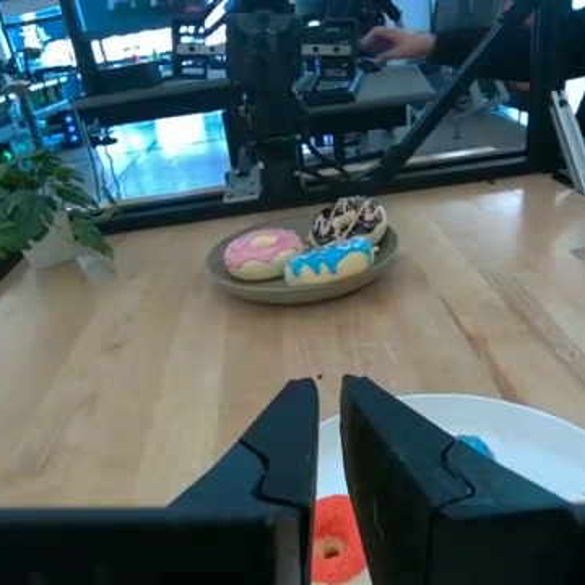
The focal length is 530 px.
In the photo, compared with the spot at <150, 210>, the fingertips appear lower.
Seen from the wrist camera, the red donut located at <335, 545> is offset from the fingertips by 16 mm right.
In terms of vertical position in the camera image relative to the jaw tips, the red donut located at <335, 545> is further down.
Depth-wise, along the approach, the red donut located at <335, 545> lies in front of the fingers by 80 mm.
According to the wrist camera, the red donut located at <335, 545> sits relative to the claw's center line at 123 mm down.
